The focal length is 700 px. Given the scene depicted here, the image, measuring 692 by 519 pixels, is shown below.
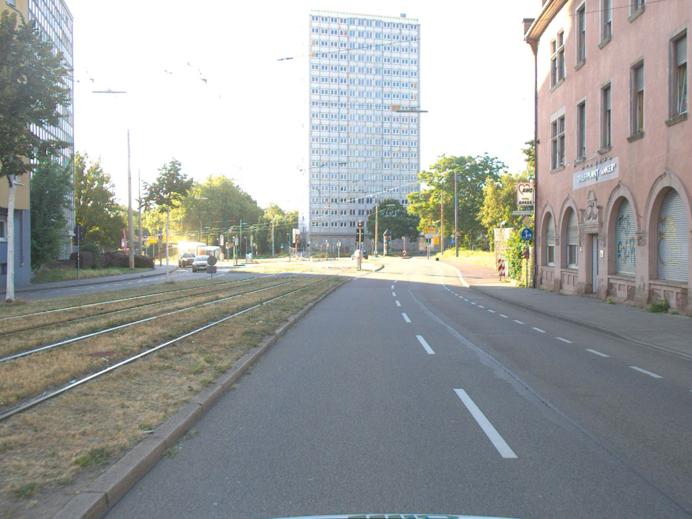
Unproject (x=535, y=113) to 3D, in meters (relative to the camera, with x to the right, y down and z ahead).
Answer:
(9.41, -6.93, 34.41)

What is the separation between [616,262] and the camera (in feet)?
77.8

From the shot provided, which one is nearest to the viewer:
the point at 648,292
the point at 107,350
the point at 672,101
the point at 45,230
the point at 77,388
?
the point at 77,388

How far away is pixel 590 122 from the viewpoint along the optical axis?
25.8m

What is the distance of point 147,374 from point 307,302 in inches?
580

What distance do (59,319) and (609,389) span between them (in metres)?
11.7

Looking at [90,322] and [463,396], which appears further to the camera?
[90,322]

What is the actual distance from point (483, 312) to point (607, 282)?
17.0ft

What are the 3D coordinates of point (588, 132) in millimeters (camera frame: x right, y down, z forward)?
(9083, -4526, 25869)

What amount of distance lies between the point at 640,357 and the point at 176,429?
8835 mm

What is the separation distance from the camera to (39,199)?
1614 inches

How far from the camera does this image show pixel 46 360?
9030 mm

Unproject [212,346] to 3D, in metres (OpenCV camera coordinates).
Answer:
(-2.08, 1.30, 10.97)

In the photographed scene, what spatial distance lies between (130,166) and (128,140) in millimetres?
2135

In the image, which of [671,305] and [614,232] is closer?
[671,305]

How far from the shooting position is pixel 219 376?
336 inches

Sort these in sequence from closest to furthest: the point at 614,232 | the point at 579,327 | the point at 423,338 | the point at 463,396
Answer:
the point at 463,396 < the point at 423,338 < the point at 579,327 < the point at 614,232

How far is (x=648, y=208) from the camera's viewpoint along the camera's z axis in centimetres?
2018

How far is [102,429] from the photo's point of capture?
5.75m

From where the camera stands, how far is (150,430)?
5782 millimetres

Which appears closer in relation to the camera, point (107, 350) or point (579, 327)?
point (107, 350)

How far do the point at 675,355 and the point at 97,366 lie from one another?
936cm

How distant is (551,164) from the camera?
3160 centimetres
